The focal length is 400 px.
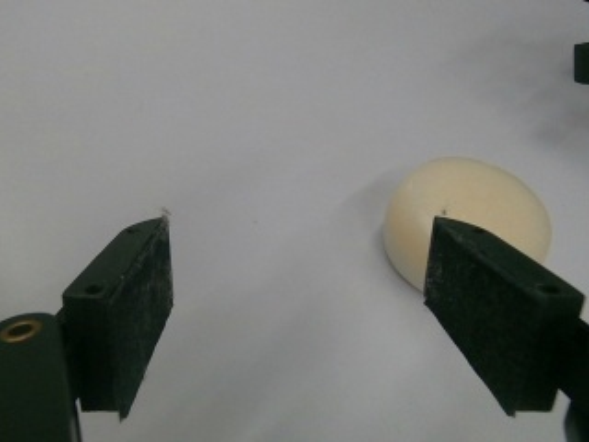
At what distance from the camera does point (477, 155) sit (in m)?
0.252

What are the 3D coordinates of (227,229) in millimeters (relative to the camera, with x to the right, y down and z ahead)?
(-34, 4, 197)

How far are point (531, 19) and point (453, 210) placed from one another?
29.6cm

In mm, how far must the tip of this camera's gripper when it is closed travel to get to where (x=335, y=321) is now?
73

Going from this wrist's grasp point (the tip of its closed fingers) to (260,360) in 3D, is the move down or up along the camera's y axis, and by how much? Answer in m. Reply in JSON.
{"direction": "down", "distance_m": 0.049}

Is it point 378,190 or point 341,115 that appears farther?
point 341,115

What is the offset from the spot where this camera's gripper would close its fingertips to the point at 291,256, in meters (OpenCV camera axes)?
(-0.001, 0.010, 0.078)

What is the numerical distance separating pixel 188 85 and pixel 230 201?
0.346 feet

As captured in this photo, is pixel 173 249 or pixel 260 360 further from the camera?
pixel 173 249

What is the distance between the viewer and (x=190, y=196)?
0.678 ft

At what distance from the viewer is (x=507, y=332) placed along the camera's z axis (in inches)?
3.05

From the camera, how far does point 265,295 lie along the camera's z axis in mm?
178

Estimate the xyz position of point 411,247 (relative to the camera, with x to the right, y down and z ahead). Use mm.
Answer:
(50, 11, 177)

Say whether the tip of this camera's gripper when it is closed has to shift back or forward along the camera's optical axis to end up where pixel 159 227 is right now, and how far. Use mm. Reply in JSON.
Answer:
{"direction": "back", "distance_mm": 21}

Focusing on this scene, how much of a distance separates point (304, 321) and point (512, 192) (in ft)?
0.353

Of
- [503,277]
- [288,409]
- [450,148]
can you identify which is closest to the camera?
[503,277]

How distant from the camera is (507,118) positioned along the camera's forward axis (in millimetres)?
277

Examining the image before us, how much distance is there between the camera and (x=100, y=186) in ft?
0.669

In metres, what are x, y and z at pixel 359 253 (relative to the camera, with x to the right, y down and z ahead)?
(0.031, 0.016, 0.198)

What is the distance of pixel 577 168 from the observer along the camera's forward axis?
0.255 metres

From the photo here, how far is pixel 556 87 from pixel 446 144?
0.398ft

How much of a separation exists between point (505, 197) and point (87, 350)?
0.576 feet

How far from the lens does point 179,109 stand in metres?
0.248

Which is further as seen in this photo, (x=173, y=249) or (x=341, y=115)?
(x=341, y=115)

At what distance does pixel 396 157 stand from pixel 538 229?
0.088 m

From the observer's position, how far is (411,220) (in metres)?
0.178

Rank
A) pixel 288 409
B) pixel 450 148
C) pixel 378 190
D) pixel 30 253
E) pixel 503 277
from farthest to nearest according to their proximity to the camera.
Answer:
pixel 450 148 > pixel 378 190 > pixel 30 253 > pixel 288 409 > pixel 503 277
